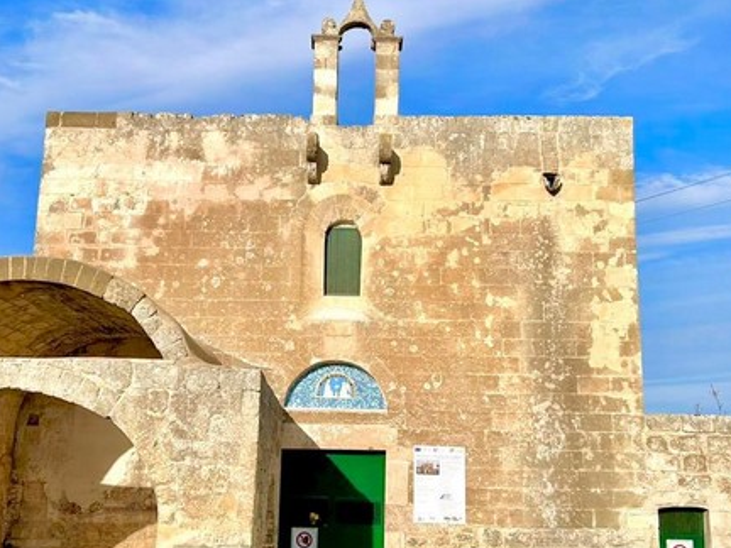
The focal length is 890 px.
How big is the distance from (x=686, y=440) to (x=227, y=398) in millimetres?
5954

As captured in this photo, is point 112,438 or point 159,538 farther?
point 112,438

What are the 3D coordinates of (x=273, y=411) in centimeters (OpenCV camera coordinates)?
(-99, 148, 960)

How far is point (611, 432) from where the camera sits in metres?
10.8

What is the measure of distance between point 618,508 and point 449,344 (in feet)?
9.07

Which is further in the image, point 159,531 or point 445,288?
point 445,288

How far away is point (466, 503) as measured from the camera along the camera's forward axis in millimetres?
10642

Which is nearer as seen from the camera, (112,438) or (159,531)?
(159,531)

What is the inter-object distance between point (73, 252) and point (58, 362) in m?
3.53

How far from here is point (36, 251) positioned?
11.4m

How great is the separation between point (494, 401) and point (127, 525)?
4783 mm

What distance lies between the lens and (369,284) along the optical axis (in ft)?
37.0

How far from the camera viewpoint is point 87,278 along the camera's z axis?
8.85 meters

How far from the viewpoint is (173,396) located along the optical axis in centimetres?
805

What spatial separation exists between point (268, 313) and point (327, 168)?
2.06 metres

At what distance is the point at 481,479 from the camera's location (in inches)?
422

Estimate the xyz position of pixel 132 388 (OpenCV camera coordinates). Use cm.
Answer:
(-211, 103, 806)

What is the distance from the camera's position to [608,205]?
11.5 metres

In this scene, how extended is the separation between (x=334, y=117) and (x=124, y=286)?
425 cm

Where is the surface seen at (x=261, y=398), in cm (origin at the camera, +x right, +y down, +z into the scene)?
(-96, 114, 820)

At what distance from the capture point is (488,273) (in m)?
11.3
